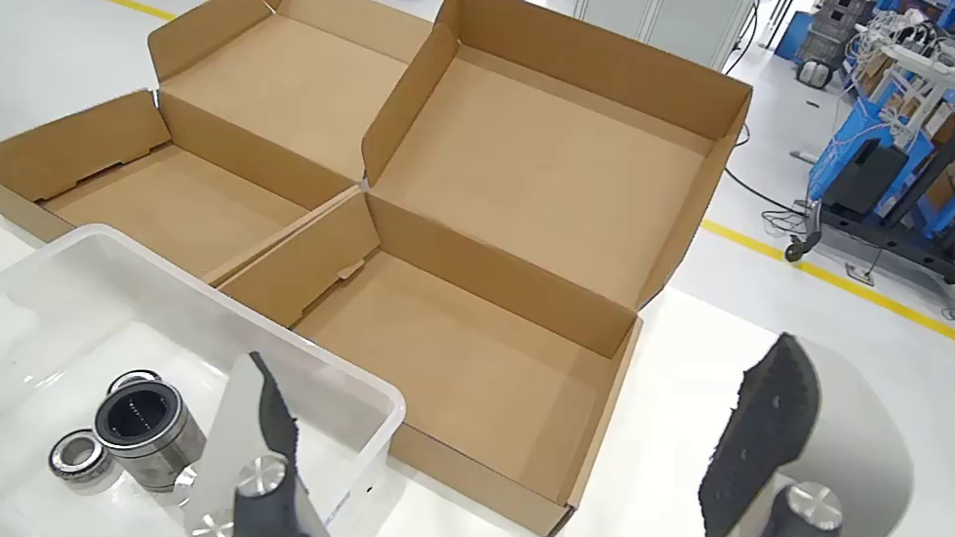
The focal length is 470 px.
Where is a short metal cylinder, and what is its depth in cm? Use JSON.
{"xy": [145, 424], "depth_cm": 31.1}
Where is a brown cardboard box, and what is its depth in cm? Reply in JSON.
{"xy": [110, 163], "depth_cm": 51.4}
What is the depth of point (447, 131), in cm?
49.4
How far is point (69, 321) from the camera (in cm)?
35.8
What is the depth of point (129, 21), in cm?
209.1
